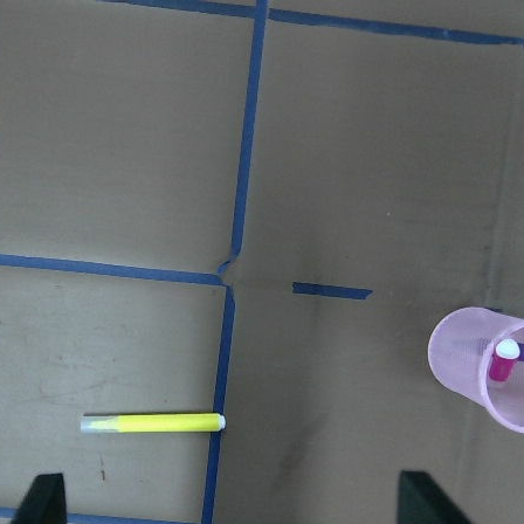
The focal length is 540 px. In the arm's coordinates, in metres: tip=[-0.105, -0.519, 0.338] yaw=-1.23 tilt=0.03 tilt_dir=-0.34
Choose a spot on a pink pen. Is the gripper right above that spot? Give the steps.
Pink pen: pixel (505, 357)
Going straight down, the gripper lands at: (199, 315)
Gap right in the image: about 0.248 m
Gap up in the image: about -0.027 m
Image right, in the arm's axes = (cos(yaw), sin(yaw)) = (cos(-1.23), sin(-1.23)) = (0.334, -0.942)
Image up, in the arm's axes = (-sin(yaw), cos(yaw)) = (0.942, 0.334)
Move = gap right * image right + gap up * image up = 0.248 * (0.334, -0.942) + (-0.027) * (0.942, 0.334) = (0.057, -0.243) m
New position = tip + move = (-0.105, -0.519) + (0.057, -0.243) = (-0.048, -0.762) m
Length of the move = sqrt(0.057^2 + (-0.243)^2) = 0.250 m
Lined up (within 0.02 m)? 0.250 >= 0.02, so no
